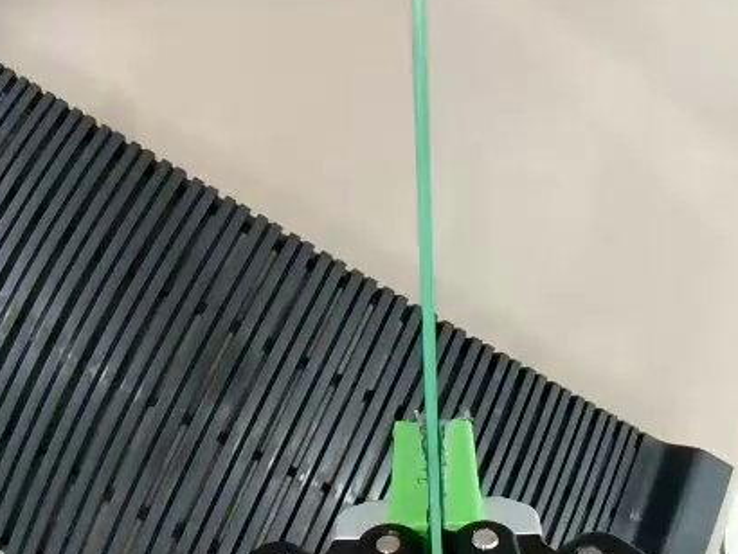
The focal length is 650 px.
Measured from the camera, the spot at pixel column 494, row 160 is 340 millimetres away.
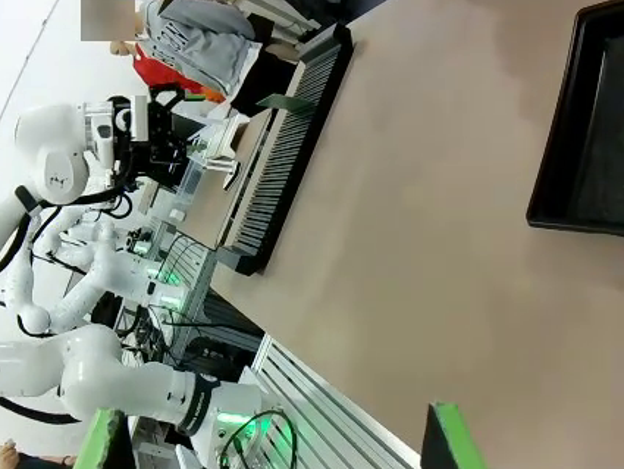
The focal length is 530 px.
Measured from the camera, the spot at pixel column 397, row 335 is 499 millimetres away.
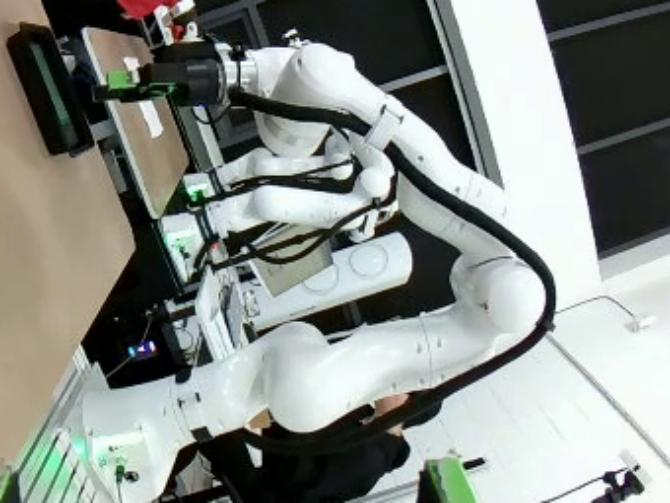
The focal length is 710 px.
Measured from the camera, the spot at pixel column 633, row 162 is 5198 millimetres away.
